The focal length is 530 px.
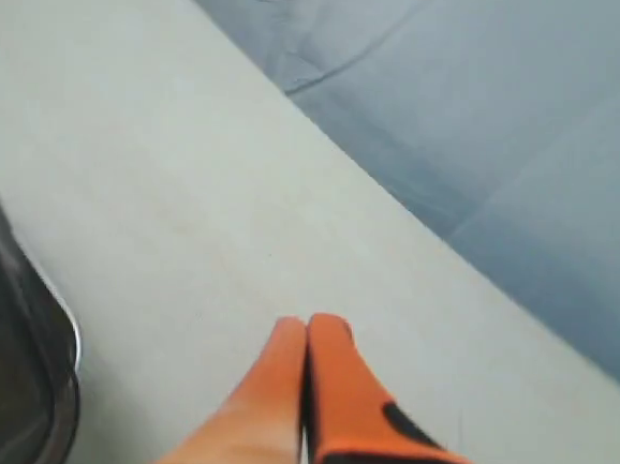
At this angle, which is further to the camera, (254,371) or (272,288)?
(272,288)

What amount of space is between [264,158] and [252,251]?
9.2 cm

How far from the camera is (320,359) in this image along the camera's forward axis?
3.75 inches

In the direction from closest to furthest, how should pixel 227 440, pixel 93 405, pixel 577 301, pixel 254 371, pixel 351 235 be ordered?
pixel 227 440, pixel 254 371, pixel 93 405, pixel 351 235, pixel 577 301

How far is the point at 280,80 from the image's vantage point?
0.597 metres

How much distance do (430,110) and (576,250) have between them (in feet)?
0.591

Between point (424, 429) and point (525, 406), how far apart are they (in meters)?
0.092

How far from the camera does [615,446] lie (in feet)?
1.338

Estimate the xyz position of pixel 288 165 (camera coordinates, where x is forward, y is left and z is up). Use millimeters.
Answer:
(444, 19, 56)

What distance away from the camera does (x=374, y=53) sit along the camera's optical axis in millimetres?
502

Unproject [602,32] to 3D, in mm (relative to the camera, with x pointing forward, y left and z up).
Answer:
(376, -209, 143)

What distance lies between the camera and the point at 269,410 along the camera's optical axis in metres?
0.079

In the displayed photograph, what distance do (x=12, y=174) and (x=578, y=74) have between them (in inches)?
16.00

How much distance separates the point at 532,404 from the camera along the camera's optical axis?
1.325 feet

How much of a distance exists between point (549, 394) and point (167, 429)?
0.942 ft

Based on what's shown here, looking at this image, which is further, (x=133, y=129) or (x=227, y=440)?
(x=133, y=129)

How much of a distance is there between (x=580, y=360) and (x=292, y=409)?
441mm

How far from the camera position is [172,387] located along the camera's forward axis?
317 mm

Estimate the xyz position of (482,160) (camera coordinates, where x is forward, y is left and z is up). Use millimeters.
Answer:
(485, -158, 66)

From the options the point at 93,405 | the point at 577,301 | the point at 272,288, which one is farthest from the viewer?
the point at 577,301

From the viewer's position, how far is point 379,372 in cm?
37.2

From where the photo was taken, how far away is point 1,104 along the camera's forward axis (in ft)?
1.189

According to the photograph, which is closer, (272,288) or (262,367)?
(262,367)
